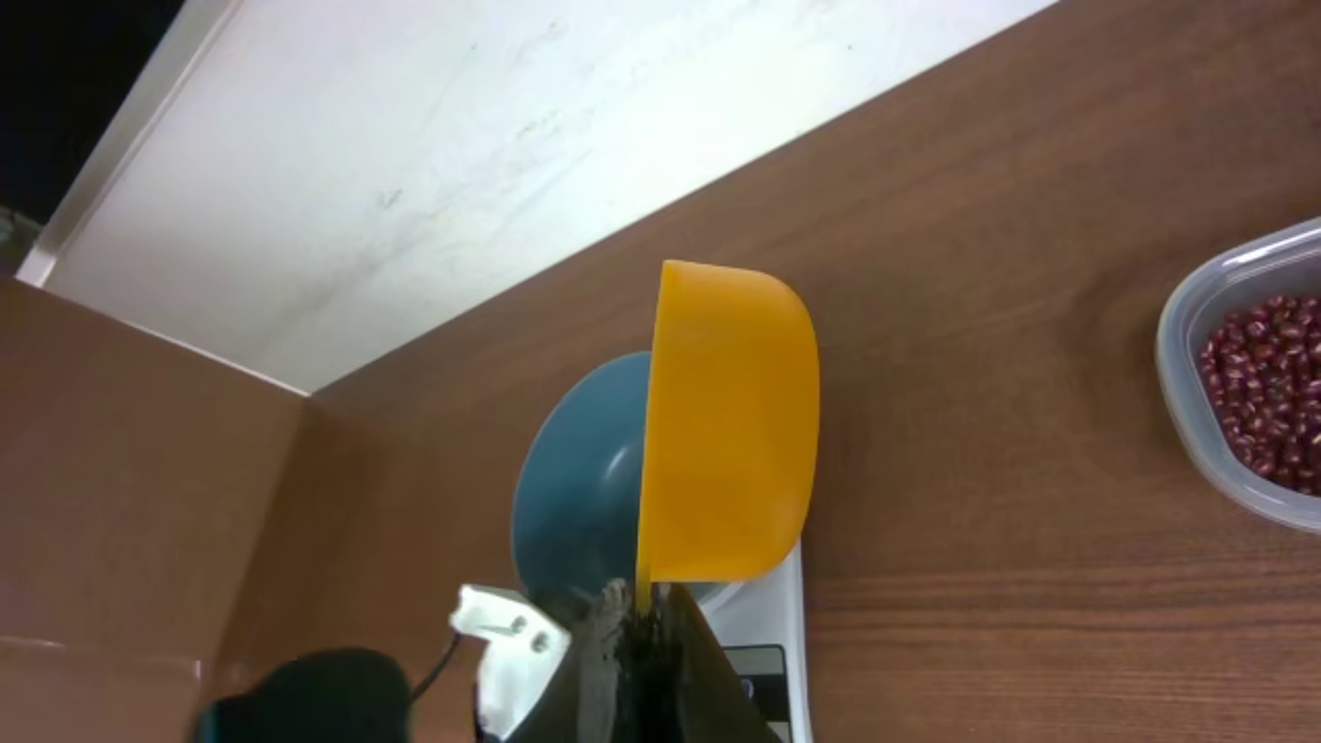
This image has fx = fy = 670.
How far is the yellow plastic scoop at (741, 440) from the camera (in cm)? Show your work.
Actual size ~ 2.5 cm
Edge pixels: (647, 433), (816, 447)
Apparent size = sqrt((816 - 647)**2 + (447 - 433)**2) = 170 px
Depth = focal length * actual size / apparent size = 670 * 2.5 / 170 = 9.9 cm
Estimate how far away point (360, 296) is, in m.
0.843
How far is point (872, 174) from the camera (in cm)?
51.2
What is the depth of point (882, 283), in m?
0.460
